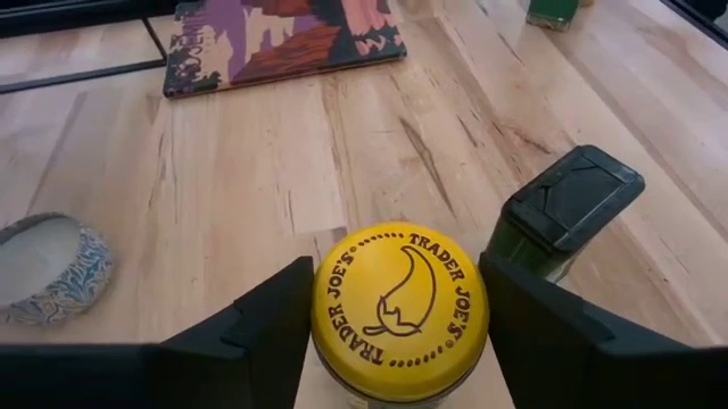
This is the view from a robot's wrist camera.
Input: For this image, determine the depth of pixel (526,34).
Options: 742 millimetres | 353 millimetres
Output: 353 millimetres
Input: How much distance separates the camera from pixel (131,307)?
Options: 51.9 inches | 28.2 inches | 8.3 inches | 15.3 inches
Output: 8.3 inches
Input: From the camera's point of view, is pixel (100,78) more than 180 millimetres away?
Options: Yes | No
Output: Yes
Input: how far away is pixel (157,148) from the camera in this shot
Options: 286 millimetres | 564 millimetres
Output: 286 millimetres
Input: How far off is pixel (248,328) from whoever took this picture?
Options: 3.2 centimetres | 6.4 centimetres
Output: 6.4 centimetres
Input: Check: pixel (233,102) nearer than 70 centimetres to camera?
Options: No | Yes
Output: Yes
